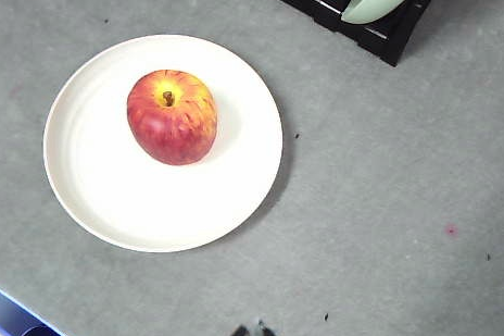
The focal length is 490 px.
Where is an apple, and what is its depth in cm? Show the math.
Pixel: (171, 107)
Edge pixels: (172, 70), (172, 164)
Apparent size = 164 − 70 = 94 px
True size ≈ 7.2 cm
Distance = focal length × true size / apparent size = 490 × 7.2 / 94 = 37.5 cm
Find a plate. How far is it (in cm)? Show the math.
Pixel: (142, 204)
Edge pixels: (43, 143), (281, 143)
Apparent size = 281 − 43 = 238 px
True size ≈ 20.2 cm
Distance = focal length × true size / apparent size = 490 × 20.2 / 238 = 41.6 cm
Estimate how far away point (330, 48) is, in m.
0.469
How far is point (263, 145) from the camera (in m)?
0.428
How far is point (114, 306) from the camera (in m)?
0.406
